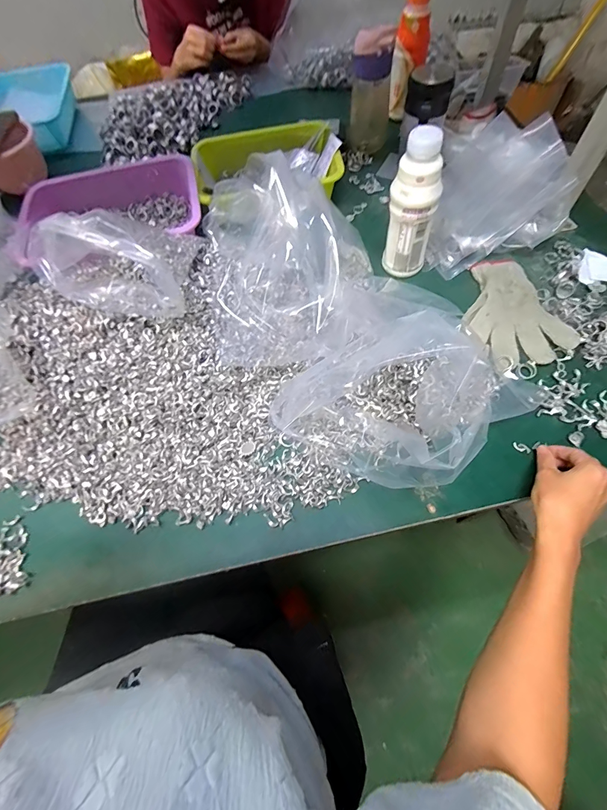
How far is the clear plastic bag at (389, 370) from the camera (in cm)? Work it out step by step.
Endpoints: (346, 287), (535, 410)
Actual size ≈ 28.6 cm
Size in the image = √((535 − 346)² + (410 − 287)²) = 225 px
Focal length ≈ 350 px
Depth = focal length × actual size / size in the image = 350 × 28.6 / 225 = 44.5 cm
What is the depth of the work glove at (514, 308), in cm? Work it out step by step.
Endpoints: (471, 267), (552, 362)
Actual size ≈ 17.8 cm
Size in the image = √((552 − 471)² + (362 − 267)²) = 125 px
Depth = focal length × actual size / size in the image = 350 × 17.8 / 125 = 49.8 cm
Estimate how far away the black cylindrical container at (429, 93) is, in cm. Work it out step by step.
Endpoints: (427, 63), (427, 123)
Actual size ≈ 8.8 cm
Size in the image = 123 − 63 = 60 px
Depth = focal length × actual size / size in the image = 350 × 8.8 / 60 = 51.3 cm
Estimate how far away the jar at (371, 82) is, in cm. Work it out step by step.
Endpoints: (376, 26), (365, 155)
Actual size ≈ 24.0 cm
Size in the image = √((376 − 365)² + (155 − 26)²) = 129 px
Depth = focal length × actual size / size in the image = 350 × 24.0 / 129 = 65.1 cm
